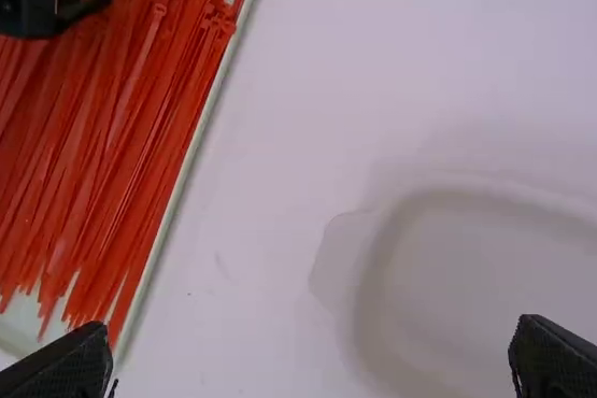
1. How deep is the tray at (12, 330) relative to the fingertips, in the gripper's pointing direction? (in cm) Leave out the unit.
18.3
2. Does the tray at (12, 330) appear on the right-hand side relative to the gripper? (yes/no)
No.
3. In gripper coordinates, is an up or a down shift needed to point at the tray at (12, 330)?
down
